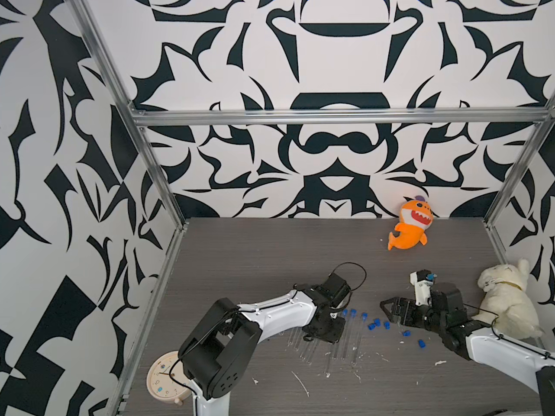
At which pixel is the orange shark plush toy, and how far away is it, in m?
(415, 216), 1.142 m
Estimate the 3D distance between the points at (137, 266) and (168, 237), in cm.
25.5
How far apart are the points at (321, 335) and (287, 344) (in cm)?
13.9
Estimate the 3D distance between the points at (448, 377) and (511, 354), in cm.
36.2
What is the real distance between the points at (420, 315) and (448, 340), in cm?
11.8
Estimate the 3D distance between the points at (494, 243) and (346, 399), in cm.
81.8
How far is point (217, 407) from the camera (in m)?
0.57
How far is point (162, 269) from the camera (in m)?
1.17
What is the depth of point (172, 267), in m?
1.13
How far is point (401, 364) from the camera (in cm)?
89.7
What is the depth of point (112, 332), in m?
0.90
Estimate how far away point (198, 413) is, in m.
0.57
